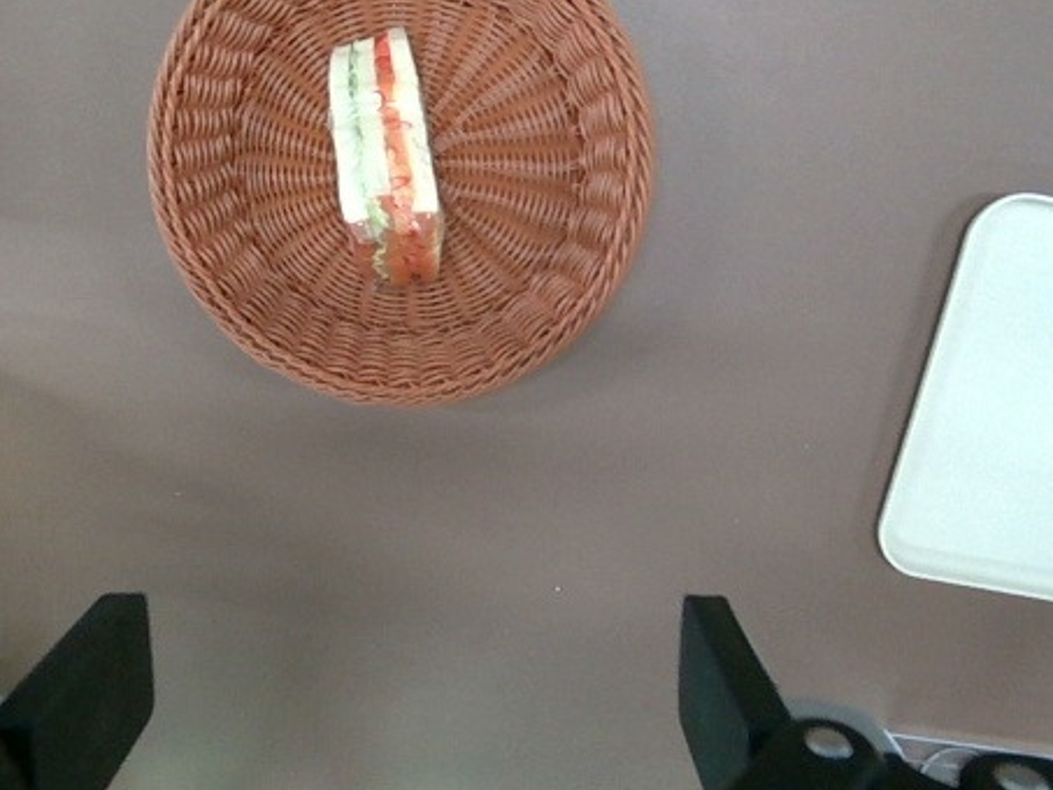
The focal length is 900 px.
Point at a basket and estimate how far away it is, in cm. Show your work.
Pixel: (533, 80)
Edges: (149, 149), (652, 149)
Size in pixels = 652 − 149 = 503 px
True size ≈ 29.2 cm
Depth = focal length × true size / size in pixels = 900 × 29.2 / 503 = 52.2 cm
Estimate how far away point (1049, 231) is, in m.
0.567
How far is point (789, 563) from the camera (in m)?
0.627
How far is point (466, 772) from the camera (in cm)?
67.4
